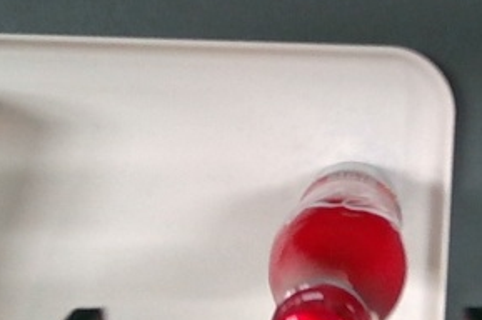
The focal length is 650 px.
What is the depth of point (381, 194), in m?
0.298
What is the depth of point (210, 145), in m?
0.351
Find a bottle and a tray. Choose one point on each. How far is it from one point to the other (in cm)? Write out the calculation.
Bottle: pixel (337, 259), depth ≈ 21.3 cm
Tray: pixel (137, 172), depth ≈ 35.5 cm
Difference across the image ≈ 10.7 cm
Depth difference = 35.5 − 21.3 = 14.2 cm
Straight-line distance = √(difference across the image² + depth difference²) = √(10.7² + 14.2²) = 17.8 cm
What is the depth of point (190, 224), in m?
0.353
